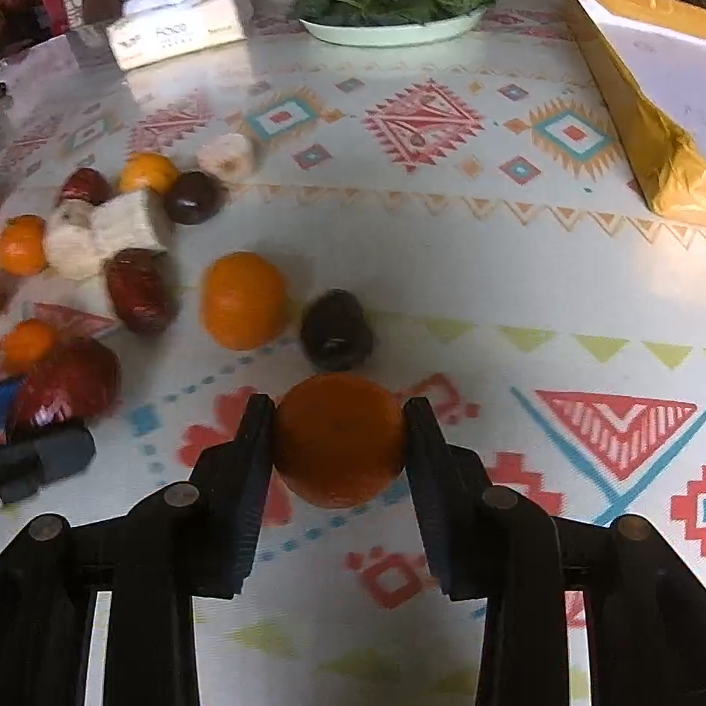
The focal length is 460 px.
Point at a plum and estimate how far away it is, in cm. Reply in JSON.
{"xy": [336, 328], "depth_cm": 15.0}
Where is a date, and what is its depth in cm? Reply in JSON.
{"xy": [140, 290], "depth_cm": 17.6}
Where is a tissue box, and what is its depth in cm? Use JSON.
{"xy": [181, 25], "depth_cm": 37.9}
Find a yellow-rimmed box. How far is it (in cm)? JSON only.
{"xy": [671, 163], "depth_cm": 15.9}
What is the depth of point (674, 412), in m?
0.128
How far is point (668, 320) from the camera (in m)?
0.150
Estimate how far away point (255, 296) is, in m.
0.154
